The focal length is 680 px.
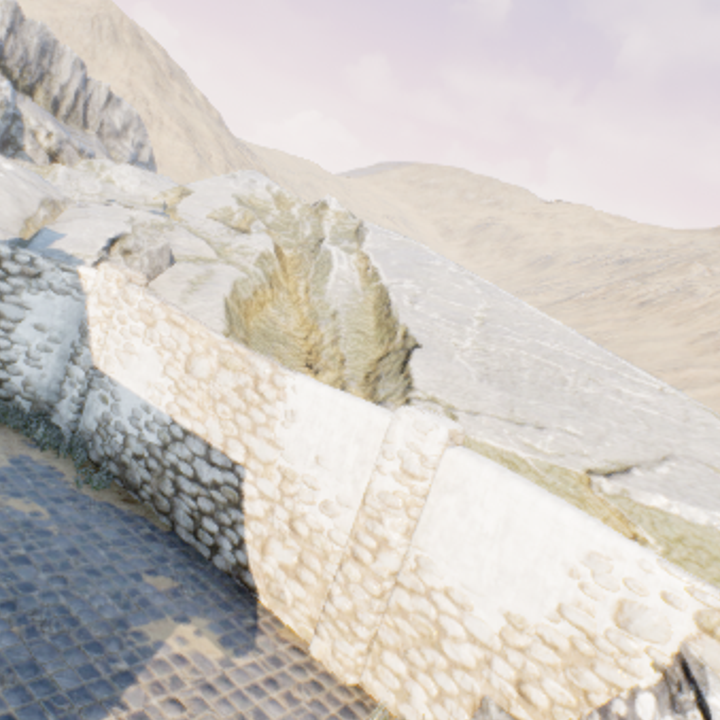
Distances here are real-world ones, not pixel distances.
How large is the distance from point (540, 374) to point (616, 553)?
5759 mm

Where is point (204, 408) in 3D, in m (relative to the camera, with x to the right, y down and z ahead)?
(-2.35, 0.70, 10.06)

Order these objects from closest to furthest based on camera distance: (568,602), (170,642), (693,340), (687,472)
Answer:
(568,602) < (170,642) < (687,472) < (693,340)

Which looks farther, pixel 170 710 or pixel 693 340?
pixel 693 340

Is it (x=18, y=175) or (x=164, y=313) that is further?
(x=18, y=175)

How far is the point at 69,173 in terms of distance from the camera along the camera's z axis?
23.0 metres

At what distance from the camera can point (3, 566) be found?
307 inches

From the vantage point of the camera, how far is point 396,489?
8134mm

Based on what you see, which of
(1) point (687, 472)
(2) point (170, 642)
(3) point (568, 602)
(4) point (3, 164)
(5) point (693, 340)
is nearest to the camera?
(3) point (568, 602)

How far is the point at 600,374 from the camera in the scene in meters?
12.7

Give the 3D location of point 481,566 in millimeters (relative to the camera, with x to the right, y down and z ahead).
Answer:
(1249, 2170, 7714)

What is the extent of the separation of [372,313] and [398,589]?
7.73 m

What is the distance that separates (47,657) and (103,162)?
22619mm

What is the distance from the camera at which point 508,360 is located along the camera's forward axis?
12902 millimetres

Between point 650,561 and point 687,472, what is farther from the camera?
point 687,472

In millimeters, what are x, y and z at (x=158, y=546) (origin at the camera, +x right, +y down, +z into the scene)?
(-2885, 2598, 9592)

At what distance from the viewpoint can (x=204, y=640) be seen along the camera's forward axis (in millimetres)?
8026

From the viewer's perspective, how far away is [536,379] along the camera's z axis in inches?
487

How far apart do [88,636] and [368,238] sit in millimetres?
12997

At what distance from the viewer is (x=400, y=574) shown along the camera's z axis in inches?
323

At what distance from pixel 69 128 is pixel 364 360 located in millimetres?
25466

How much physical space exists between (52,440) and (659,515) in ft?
30.6

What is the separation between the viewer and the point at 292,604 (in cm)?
899
